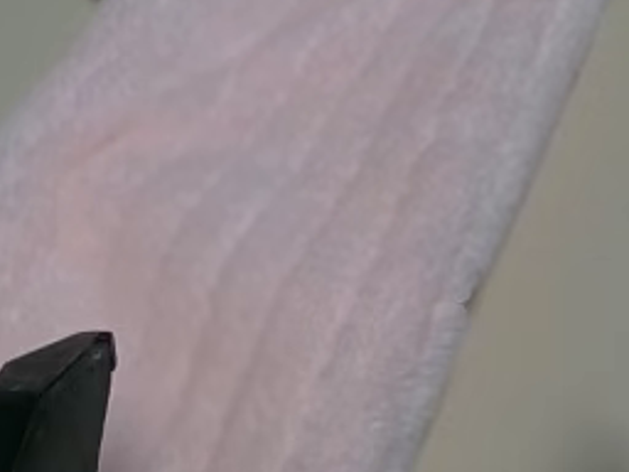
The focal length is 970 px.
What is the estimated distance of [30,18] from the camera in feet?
0.901

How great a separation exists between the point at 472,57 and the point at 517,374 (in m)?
0.079

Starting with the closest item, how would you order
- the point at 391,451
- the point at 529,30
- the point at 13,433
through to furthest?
the point at 13,433 < the point at 391,451 < the point at 529,30

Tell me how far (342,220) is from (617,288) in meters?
0.055

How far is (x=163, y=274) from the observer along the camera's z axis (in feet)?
0.623

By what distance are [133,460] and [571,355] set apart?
8.1 centimetres

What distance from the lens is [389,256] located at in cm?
19.2

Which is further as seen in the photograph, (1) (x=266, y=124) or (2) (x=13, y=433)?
(1) (x=266, y=124)

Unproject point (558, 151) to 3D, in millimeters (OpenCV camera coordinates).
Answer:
(53, -18, 211)

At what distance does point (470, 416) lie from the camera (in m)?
0.171

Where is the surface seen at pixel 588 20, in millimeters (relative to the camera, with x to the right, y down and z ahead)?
(64, -50, 230)

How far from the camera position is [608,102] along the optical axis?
21.8 cm

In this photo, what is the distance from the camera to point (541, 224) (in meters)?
0.197

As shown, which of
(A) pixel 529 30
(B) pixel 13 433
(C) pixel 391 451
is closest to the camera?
(B) pixel 13 433

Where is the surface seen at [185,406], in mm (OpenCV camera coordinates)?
(-24, 32, 177)

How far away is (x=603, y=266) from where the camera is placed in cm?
18.9

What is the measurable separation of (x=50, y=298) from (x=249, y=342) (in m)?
0.040

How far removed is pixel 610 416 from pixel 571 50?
0.093 metres

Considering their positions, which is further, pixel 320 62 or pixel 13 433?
pixel 320 62

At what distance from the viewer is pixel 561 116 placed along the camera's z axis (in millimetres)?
217

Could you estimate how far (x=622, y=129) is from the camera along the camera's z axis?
0.212m

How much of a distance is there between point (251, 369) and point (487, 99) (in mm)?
81
